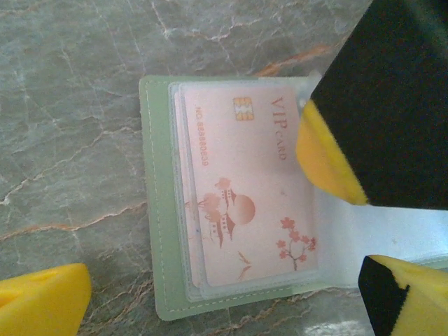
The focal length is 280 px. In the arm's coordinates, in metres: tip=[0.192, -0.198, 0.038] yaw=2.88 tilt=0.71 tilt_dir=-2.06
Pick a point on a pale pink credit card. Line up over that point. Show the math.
Pale pink credit card: pixel (252, 203)
Spot straight below the gripper: (213, 263)
Gap right in the picture ≈ 0.016 m
Gap up in the picture ≈ 0.025 m
Picture right, in the arm's axes = (cos(yaw), sin(yaw)) = (cos(2.88), sin(2.88)) = (-0.966, 0.259)
Picture up, in the arm's axes = (-sin(yaw), cos(yaw)) = (-0.259, -0.966)
Move = gap right · picture right + gap up · picture up = 0.016 · (-0.966, 0.259) + 0.025 · (-0.259, -0.966) = (-0.022, -0.020) m
Goal = tip + move = (0.192, -0.198) + (-0.022, -0.020) = (0.170, -0.218) m
Length of the move = √((-0.022)² + (-0.020)²) = 0.030 m
Lined up to begin with (within 0.02 m)? 0.030 ≥ 0.02, so no
